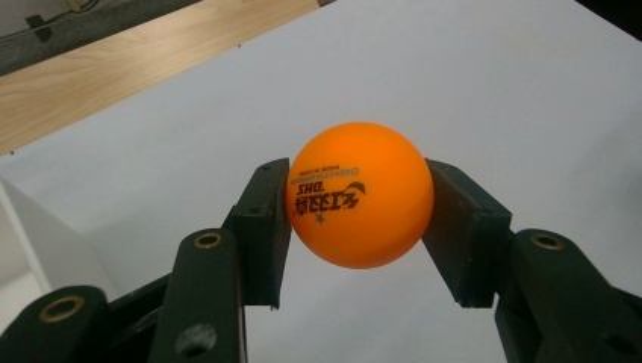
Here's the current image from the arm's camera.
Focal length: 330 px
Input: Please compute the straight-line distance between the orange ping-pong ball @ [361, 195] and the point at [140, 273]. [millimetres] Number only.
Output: 199
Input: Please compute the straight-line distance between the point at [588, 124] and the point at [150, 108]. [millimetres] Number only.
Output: 411
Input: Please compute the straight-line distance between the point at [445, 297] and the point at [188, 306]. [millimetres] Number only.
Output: 218
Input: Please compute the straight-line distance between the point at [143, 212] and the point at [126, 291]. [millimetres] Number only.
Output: 55
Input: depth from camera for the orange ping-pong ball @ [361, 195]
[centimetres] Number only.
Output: 8.0
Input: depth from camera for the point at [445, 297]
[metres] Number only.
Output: 0.231
